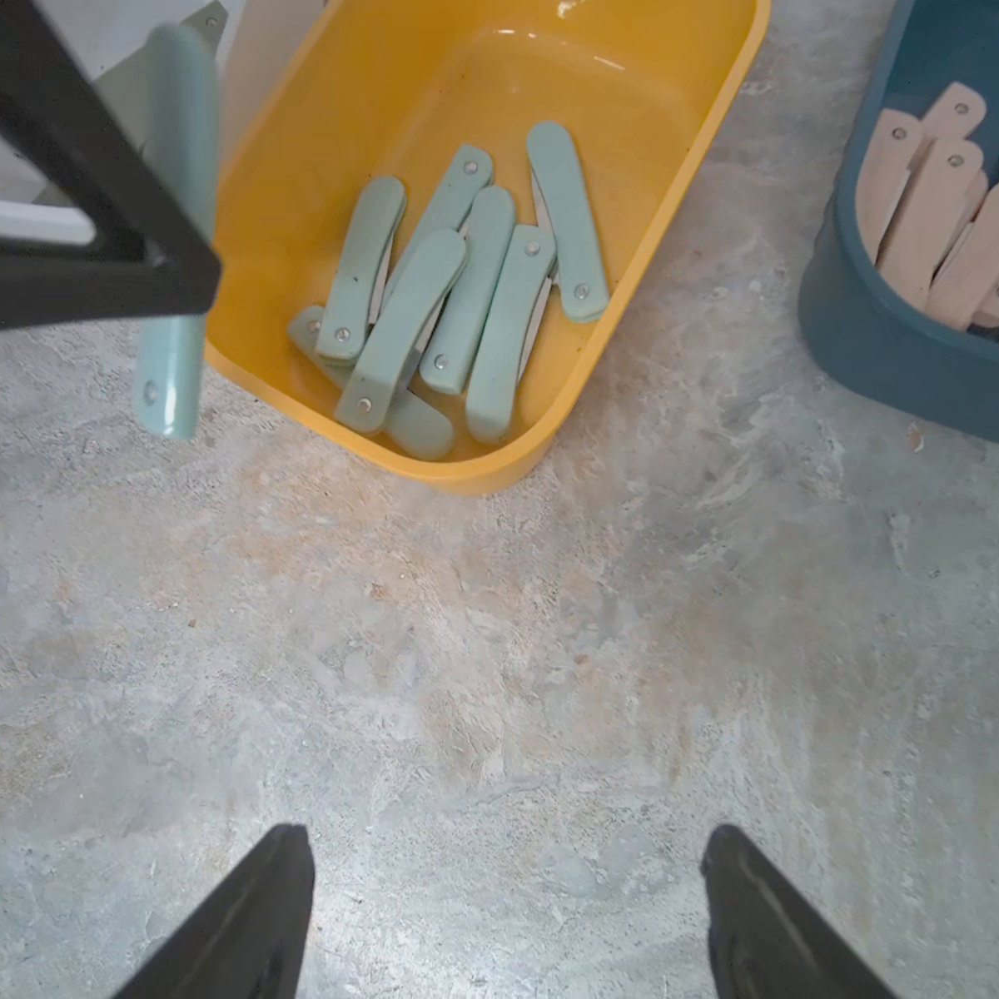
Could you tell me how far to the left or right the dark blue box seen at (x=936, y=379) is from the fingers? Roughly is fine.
6 in to the right

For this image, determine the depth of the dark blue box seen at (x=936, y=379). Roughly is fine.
8 in

